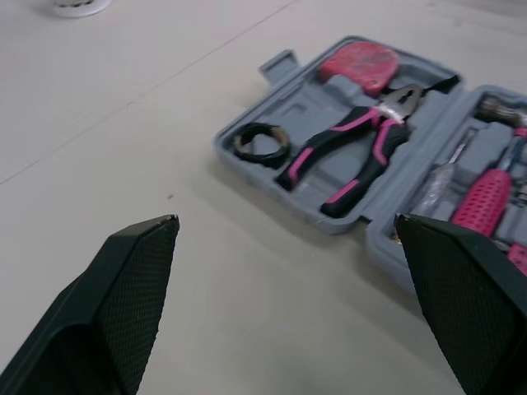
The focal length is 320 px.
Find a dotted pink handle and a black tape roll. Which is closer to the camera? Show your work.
Dotted pink handle: at (480, 211), depth ≈ 19.2 cm
Black tape roll: at (273, 160), depth ≈ 22.9 cm
Comparison: 19.2 < 22.9
Closer: dotted pink handle
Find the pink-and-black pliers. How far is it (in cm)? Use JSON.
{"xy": [387, 117], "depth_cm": 24.9}
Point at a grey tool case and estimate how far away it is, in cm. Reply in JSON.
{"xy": [305, 104], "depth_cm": 27.2}
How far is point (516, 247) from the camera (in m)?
0.18
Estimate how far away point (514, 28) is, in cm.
35.1
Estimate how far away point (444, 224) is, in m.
0.08
